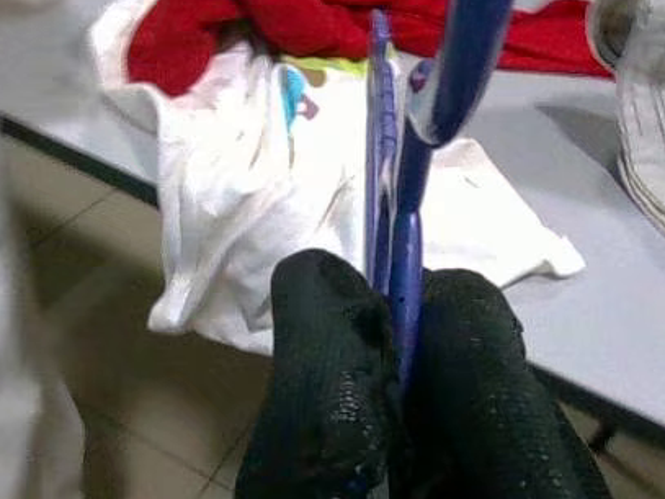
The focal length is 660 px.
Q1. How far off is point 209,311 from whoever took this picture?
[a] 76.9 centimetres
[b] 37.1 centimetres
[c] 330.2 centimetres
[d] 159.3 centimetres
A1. b

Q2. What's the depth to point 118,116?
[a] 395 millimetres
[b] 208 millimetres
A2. a

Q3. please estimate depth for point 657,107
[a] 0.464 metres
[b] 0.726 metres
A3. a

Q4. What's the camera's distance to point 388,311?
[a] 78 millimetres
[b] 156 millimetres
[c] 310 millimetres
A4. a

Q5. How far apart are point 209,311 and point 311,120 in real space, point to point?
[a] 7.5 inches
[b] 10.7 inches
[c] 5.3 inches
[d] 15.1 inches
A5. c

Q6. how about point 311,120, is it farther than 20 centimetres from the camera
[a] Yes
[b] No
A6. a

